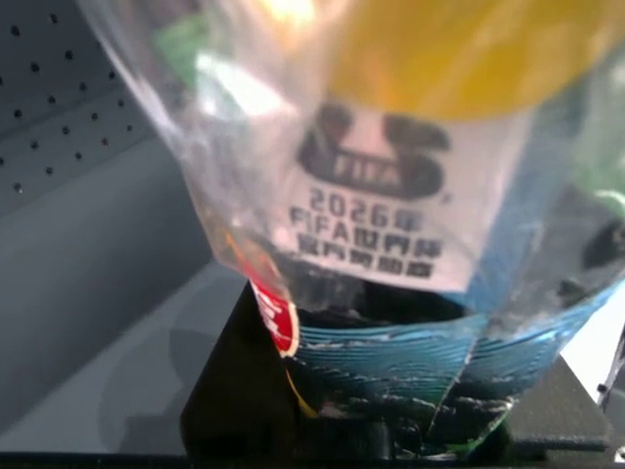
<question>From this vantage point, how far off is the spot at column 611, row 408?
A. 0.668 m
B. 1.126 m
C. 0.397 m</question>
<answer>C</answer>
<question>How far from the camera would you say the spot at column 156, row 378 is?
A. 0.140 m
B. 0.430 m
C. 0.755 m
D. 0.245 m</question>
<answer>D</answer>
<question>Ranking the spot at column 74, row 52 and the spot at column 158, row 421 by distance from the camera, which comes out farther?
A. the spot at column 74, row 52
B. the spot at column 158, row 421</question>
<answer>A</answer>
<question>The spot at column 136, row 306 is less than 0.2 m from camera, true?
A. Yes
B. No</question>
<answer>B</answer>
<question>How far does the spot at column 112, row 327 lie from the point of view of this shot?
A. 2.054 m
B. 1.037 m
C. 0.264 m
D. 0.524 m</question>
<answer>C</answer>
<question>Along the viewing direction, how far away is the spot at column 14, row 98?
A. 0.471 m
B. 0.299 m</question>
<answer>B</answer>
<question>Next, the distance between the spot at column 112, row 327 and the spot at column 156, row 378.
A. 0.046 m
B. 0.081 m</question>
<answer>A</answer>
<question>Next, the distance between the spot at column 136, row 306 and the spot at column 74, row 52.
A. 0.133 m
B. 0.092 m
C. 0.192 m
D. 0.064 m</question>
<answer>C</answer>
